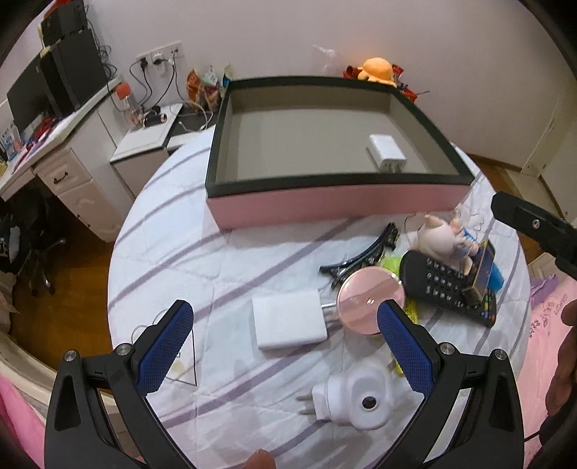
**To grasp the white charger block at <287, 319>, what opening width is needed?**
49 mm

